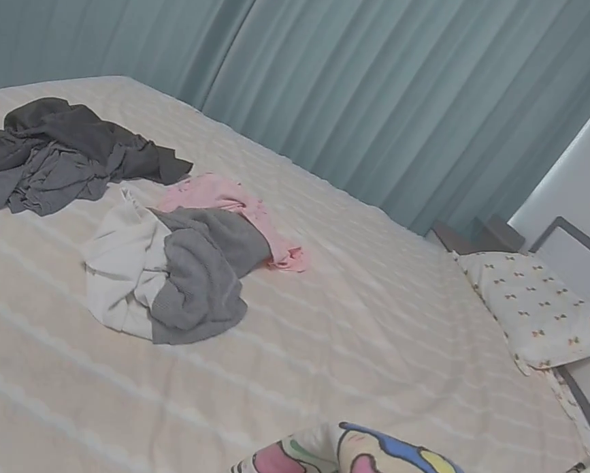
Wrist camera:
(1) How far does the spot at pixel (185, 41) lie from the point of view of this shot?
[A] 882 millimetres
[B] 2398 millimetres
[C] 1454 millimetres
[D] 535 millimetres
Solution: C
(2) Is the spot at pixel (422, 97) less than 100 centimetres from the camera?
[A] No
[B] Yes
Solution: A
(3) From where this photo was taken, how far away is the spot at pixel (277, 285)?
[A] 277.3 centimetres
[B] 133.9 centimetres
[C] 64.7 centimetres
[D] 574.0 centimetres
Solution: C
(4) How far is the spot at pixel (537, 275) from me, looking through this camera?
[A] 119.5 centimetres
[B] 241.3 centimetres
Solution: A
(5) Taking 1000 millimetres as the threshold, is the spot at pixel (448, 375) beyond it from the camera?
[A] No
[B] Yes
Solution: A
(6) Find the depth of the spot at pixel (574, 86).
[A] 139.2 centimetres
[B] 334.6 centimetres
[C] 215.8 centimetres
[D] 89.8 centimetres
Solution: A
